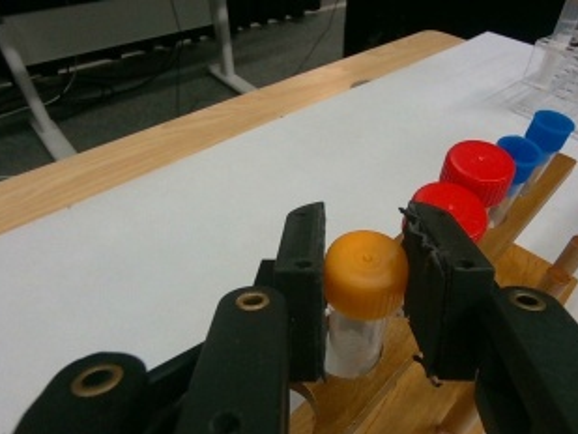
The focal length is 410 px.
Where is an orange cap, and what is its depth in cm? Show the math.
Pixel: (363, 259)
Endpoints: (365, 231), (365, 318)
Size in pixels = 318 − 231 = 87 px
True size ≈ 2.0 cm
Depth = focal length × true size / size in pixels = 410 × 2.0 / 87 = 9.4 cm
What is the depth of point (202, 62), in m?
1.968
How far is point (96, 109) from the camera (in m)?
1.605
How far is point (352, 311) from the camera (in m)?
0.087
